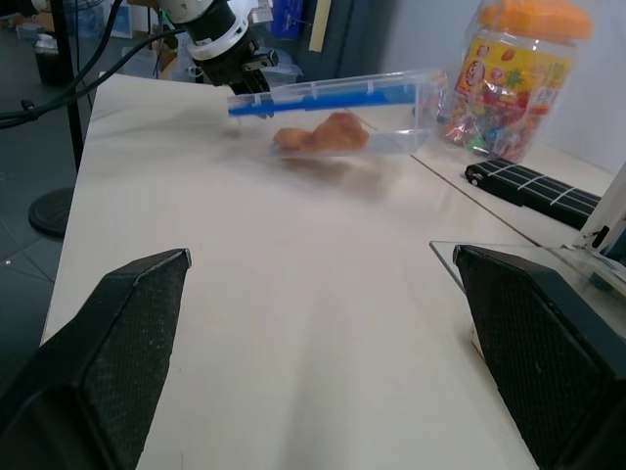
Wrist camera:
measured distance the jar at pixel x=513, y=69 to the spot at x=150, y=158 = 47.4 cm
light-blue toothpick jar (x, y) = can't see any light-blue toothpick jar
